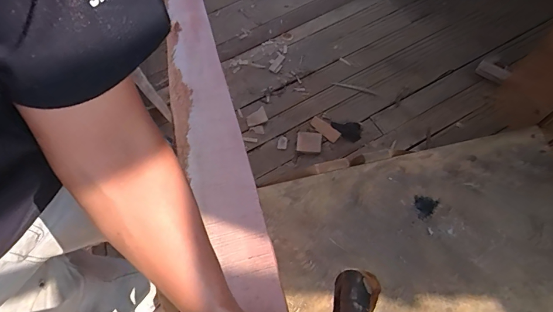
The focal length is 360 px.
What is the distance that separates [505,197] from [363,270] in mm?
250

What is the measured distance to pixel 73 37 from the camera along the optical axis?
0.653 feet

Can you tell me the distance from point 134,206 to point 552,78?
1.453 metres

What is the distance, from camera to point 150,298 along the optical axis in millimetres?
960

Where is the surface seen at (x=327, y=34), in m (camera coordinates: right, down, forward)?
(0.207, -0.495, 1.491)

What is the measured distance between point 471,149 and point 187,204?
0.474 metres

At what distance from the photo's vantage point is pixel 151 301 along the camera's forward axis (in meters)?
0.960

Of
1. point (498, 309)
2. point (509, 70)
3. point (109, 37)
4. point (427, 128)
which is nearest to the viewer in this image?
point (109, 37)

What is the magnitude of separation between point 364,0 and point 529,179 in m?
1.185

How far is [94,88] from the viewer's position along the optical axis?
8.75 inches

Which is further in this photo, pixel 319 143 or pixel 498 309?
pixel 319 143

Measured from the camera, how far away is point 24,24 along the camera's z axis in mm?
185

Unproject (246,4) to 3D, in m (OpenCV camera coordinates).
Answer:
(-0.129, -0.660, 1.589)

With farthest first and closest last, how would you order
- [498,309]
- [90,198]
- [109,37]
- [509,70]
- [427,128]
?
[509,70] > [427,128] > [498,309] > [90,198] > [109,37]

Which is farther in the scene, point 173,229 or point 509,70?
point 509,70

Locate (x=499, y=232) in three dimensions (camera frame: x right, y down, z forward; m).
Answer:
(0.329, 0.113, 0.538)

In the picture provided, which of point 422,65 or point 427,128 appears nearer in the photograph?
point 427,128

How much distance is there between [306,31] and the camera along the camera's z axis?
4.928 feet

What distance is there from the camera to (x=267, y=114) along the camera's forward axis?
1354mm

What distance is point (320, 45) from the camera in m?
1.480

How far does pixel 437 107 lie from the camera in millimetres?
1356

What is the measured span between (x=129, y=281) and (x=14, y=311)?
0.372 metres

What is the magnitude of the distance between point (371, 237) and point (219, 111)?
351mm
